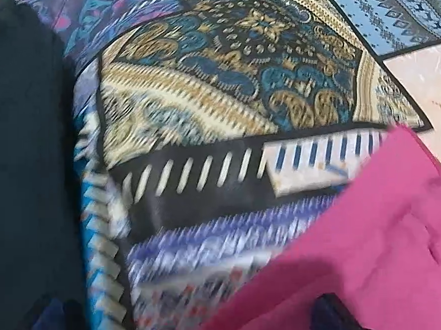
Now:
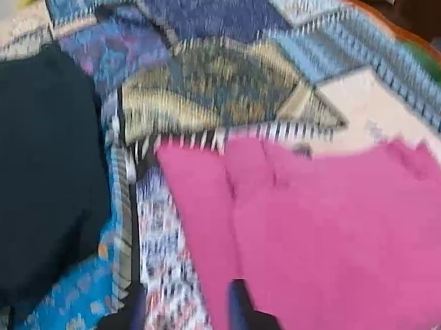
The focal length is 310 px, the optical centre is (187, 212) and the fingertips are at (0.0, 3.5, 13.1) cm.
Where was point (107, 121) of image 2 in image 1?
[81, 112]
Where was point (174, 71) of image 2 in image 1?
[187, 32]
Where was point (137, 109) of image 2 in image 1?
[126, 103]
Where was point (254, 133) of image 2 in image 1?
[324, 150]
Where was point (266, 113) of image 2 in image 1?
[339, 113]
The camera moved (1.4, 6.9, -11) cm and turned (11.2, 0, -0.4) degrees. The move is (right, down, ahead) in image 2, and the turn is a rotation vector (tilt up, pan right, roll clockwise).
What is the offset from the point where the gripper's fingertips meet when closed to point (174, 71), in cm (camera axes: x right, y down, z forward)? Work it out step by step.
In image 1: (187, 32)
Lens distortion: too large to triangulate
Depth by eye ≈ 30.9 cm
Right of the camera ≈ -1.4 cm
Down from the camera ≈ -15.1 cm
Offset = (right, down, depth) − fingertips = (-1.4, -15.1, 30.9) − (0.0, 3.5, 13.1) = (-1.4, -18.6, 17.8) cm
Between the fingers? no
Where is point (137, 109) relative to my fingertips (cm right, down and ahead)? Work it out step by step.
In image 1: (126, 103)
Lens distortion: small
Corrected for the turn = (126, 103) rotated by (-11.2, 0, 0.4) degrees = (129, 167)
Parallax in y = 167 − 109 = 58 px
Pixels from centre = 167 − 212 = -45 px
Depth = (focal length × move down − pixels from centre × move ahead) ÷ parallax = (310 × 6.9 − (-45) × (-11)) ÷ 58 = (2139 − 495) ÷ 58 = 1644 ÷ 58 = 28.3 cm
Right of the camera ≈ -4.8 cm
Down from the camera ≈ -9.8 cm
Offset = (right, down, depth) − fingertips = (-4.8, -9.8, 28.3) − (0.0, 3.5, 13.1) = (-4.8, -13.3, 15.2) cm
Between the fingers? no
